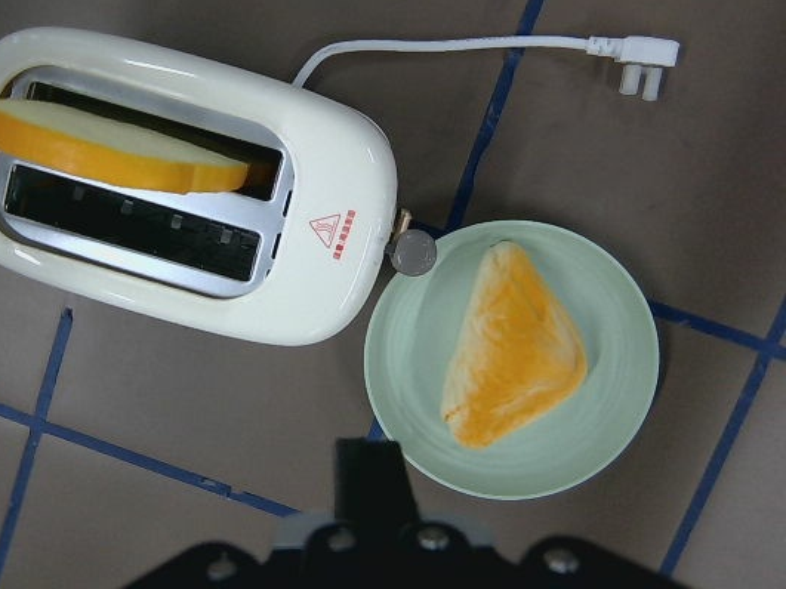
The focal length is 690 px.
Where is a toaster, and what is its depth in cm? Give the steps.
Position in the image: (271, 262)
Opposite edges: (137, 312), (208, 60)
Size in pixels = sqrt((208 - 137)^2 + (312 - 60)^2) = 262 px
Actual size: about 12.9 cm
Depth = focal length * actual size / size in pixels = 690 * 12.9 / 262 = 34.0 cm
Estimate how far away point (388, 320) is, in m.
0.483
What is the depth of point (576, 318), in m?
0.475
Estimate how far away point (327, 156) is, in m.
0.326
